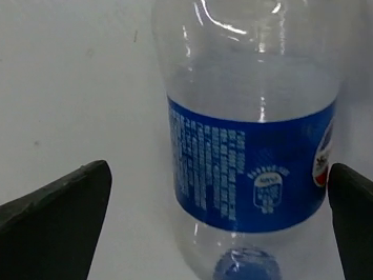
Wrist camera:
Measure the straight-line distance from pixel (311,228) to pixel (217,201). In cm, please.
8.7
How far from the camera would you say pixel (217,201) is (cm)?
13.0
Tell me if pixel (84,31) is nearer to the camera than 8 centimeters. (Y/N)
N.
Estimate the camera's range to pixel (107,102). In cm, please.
19.3
